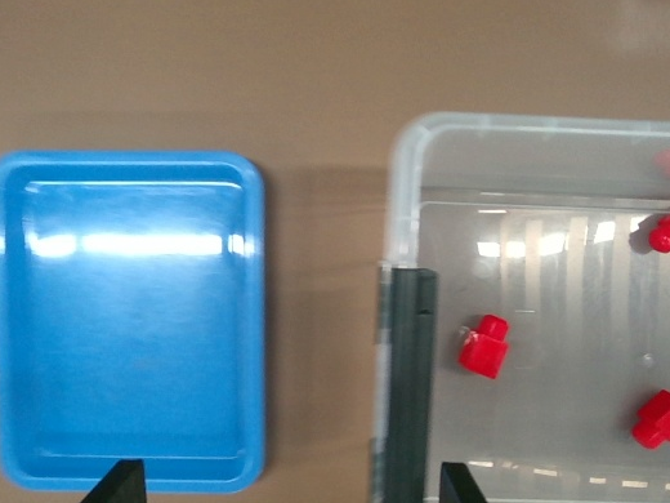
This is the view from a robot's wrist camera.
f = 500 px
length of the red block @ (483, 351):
0.055 m.
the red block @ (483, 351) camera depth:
0.472 m.
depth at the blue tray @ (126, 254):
0.501 m.
